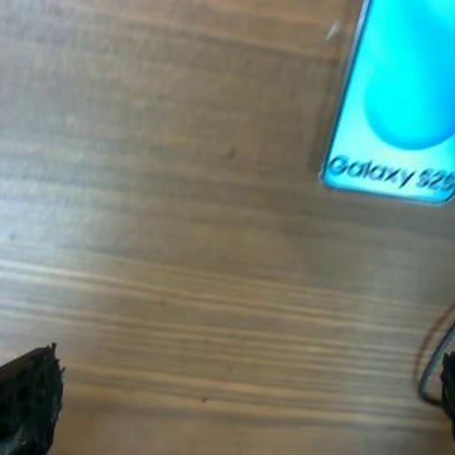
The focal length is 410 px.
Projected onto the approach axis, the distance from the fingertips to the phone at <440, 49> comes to 4.4 inches.
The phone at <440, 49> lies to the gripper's right.
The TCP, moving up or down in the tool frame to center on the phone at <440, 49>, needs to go 2.5 inches up.
